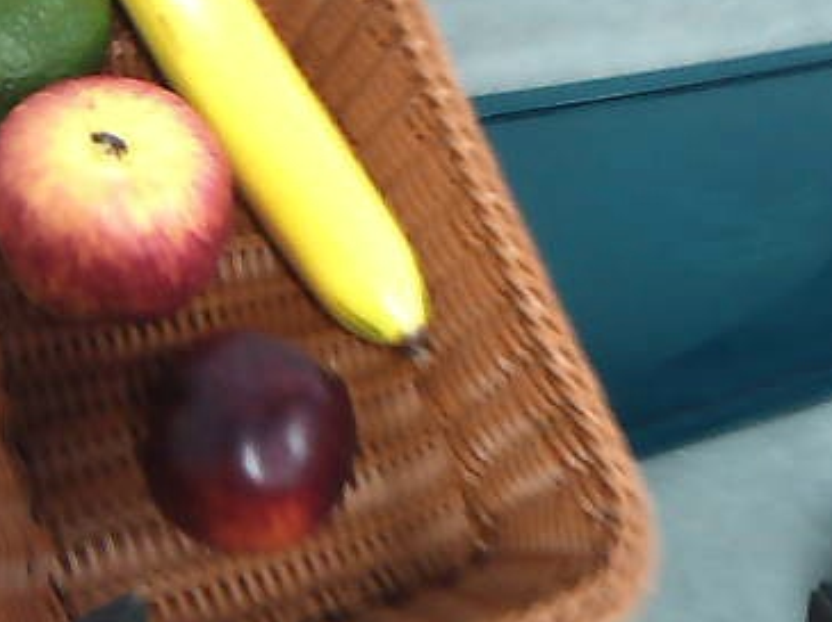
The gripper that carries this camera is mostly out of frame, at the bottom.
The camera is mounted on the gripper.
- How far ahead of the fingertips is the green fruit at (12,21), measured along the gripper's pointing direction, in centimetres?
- 22.7 cm
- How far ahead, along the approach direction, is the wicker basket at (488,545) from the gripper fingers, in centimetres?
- 19.4 cm
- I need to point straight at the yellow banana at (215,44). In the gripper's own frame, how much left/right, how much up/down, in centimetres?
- left: 8.7 cm; up: 5.3 cm
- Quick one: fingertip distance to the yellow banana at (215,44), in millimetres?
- 264 mm
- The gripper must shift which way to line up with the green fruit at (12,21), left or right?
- left
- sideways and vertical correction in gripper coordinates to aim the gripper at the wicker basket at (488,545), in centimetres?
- right: 0.1 cm; down: 10.2 cm
